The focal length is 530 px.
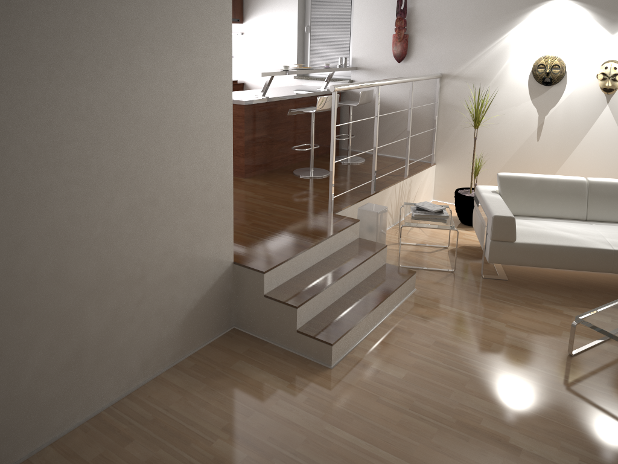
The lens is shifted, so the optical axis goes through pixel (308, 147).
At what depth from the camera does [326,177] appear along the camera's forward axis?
544 cm

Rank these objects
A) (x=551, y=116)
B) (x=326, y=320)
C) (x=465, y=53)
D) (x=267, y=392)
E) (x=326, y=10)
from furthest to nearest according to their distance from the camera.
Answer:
1. (x=326, y=10)
2. (x=465, y=53)
3. (x=551, y=116)
4. (x=326, y=320)
5. (x=267, y=392)

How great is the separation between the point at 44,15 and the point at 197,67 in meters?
0.87

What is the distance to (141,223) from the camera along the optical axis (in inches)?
107

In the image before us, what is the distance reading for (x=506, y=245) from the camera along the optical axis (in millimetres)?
4019

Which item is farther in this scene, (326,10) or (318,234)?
(326,10)

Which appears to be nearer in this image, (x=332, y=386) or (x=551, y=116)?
(x=332, y=386)

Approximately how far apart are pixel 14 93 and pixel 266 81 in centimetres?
346

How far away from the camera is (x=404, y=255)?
4.65 metres

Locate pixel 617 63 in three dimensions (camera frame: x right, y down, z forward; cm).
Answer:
(289, -78, 496)

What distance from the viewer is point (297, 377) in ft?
9.66

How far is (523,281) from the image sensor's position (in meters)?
4.21

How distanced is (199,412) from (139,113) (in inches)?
60.1

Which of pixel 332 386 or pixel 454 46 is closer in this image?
pixel 332 386

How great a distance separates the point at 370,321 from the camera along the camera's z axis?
340 centimetres

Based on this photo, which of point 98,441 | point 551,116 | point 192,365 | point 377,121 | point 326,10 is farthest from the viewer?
point 326,10

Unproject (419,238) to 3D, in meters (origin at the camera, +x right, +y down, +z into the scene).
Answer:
(1.06, 0.87, 5.07)

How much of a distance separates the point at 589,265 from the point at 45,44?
3868 mm

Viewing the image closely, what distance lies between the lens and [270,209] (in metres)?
4.40

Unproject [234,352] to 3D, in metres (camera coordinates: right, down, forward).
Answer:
(-0.45, 1.23, 3.17)

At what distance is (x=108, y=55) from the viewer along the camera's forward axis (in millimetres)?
2423

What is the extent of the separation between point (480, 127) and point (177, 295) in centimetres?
403

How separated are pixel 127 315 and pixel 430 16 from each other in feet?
15.2
